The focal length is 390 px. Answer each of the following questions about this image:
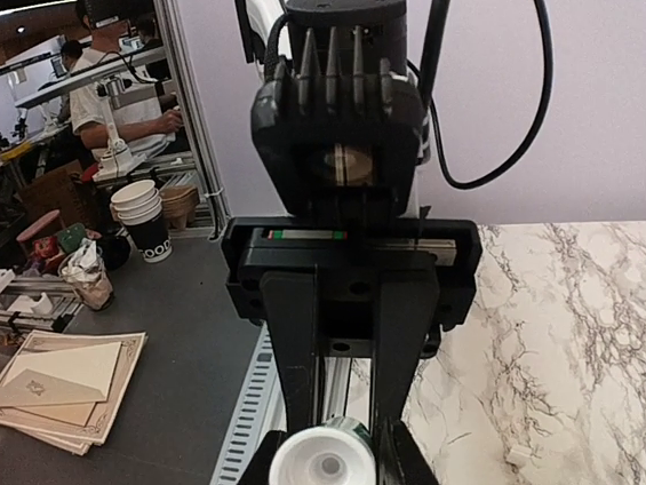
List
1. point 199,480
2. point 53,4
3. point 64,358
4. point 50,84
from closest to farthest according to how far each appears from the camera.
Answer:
point 199,480, point 64,358, point 50,84, point 53,4

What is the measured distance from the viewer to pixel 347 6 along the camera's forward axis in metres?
0.147

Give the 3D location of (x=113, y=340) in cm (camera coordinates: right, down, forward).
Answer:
(-31.9, 14.8, 53.0)

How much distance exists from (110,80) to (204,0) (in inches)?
12.98

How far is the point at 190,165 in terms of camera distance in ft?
3.737

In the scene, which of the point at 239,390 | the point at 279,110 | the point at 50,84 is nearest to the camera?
the point at 279,110

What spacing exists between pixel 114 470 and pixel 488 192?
746mm

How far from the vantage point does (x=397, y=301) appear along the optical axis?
126mm

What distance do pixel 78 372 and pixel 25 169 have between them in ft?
10.460

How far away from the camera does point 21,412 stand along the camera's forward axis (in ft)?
1.353

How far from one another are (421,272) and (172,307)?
0.552m

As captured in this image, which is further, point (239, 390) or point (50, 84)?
point (50, 84)

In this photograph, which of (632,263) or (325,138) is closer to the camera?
(325,138)

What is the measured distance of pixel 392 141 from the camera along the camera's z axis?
0.254ft

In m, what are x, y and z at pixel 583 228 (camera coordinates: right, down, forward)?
(0.482, -0.028, 0.620)

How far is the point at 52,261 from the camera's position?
2.017 meters

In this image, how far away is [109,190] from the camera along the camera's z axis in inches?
48.37

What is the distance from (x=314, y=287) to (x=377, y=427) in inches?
1.96

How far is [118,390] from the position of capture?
0.448 m

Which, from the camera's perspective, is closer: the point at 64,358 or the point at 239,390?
the point at 239,390

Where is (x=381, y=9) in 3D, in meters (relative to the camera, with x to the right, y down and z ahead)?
(0.024, -0.096, 0.142)

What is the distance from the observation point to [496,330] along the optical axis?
46.7cm

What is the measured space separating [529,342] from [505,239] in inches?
9.22
